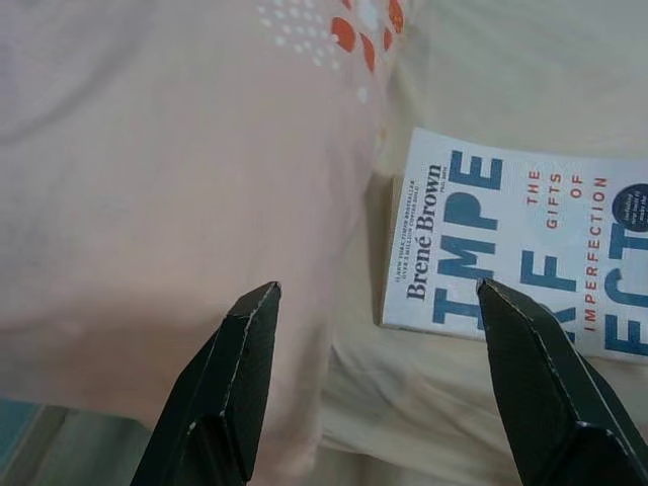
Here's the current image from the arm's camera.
(1) What is the Euclidean distance between the point at <465, 126> and the point at <39, 27>?
(A) 358 millimeters (B) 204 millimeters
Solution: A
(2) What is the Euclidean distance between the point at <347, 89> and the point at <280, 39>?
(A) 51 millimeters (B) 171 millimeters (C) 312 millimeters (D) 94 millimeters
Solution: A
(3) What is the Euclidean distance between the point at <281, 132> and the point at <37, 102>?
(A) 235 millimeters (B) 110 millimeters (C) 499 millimeters (D) 52 millimeters
Solution: B
(4) Find the depth of the point at <347, 89>.
(A) 990 millimeters (B) 266 millimeters (C) 513 millimeters
Solution: B
(5) Which is more close to camera, the point at <39, 27> or the point at <280, 39>?
(A) the point at <280, 39> (B) the point at <39, 27>
Solution: B
